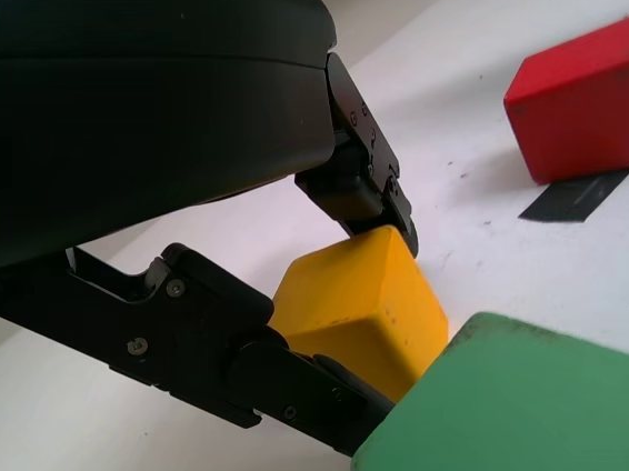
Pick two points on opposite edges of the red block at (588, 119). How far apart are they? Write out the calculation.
Real size ≈ 5.7 cm
Endpoints: (574, 39), (598, 172)
Size in the image = sqrt((598 - 574)^2 + (172 - 39)^2) = 135 px
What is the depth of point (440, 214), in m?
0.23
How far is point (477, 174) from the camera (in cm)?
23.6
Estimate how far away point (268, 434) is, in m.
0.18
